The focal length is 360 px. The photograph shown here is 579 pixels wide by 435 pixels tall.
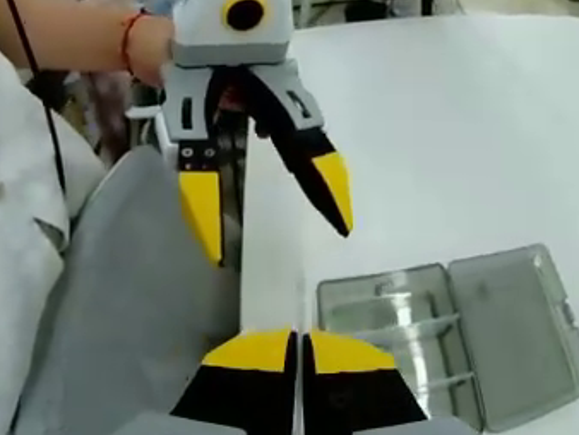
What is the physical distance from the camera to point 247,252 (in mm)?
397

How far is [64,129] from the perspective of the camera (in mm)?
247

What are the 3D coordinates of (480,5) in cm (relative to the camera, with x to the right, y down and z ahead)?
(157.0, -167.7, 228.0)

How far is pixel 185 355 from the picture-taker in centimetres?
31.5

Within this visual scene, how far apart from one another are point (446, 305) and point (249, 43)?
0.265m

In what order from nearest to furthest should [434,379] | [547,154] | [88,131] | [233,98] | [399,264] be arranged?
1. [233,98]
2. [434,379]
3. [399,264]
4. [547,154]
5. [88,131]

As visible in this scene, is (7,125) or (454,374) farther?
(454,374)

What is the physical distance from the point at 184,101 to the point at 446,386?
0.303 meters

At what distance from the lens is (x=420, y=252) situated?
359 mm

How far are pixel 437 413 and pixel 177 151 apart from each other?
28.5cm

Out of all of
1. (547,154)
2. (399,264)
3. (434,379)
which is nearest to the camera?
(434,379)

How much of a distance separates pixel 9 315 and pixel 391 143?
0.455 meters

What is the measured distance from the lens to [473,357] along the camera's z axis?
9.62 inches

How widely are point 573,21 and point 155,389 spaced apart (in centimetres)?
113.4

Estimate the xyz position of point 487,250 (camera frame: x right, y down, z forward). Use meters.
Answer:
(0.208, 0.041, 0.343)

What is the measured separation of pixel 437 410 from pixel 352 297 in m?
0.134

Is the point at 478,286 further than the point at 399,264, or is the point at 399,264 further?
the point at 399,264

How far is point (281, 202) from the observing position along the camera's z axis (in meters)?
0.431

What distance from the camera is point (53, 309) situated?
0.729 ft

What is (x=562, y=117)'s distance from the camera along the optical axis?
17.14 inches

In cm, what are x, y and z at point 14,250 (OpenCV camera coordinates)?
(-16.3, 2.6, 17.1)

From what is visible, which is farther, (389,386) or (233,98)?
(233,98)

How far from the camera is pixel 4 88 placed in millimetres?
177
